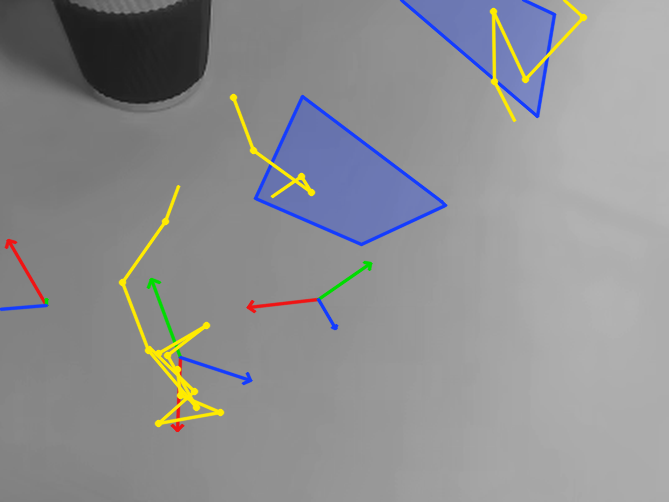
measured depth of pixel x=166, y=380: 334 mm.
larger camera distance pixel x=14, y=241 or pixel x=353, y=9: Pixel x=353, y=9.
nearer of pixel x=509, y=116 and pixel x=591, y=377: Pixel x=591, y=377.
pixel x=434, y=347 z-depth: 350 mm.
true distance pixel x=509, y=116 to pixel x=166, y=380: 210 mm.
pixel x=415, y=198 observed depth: 386 mm.
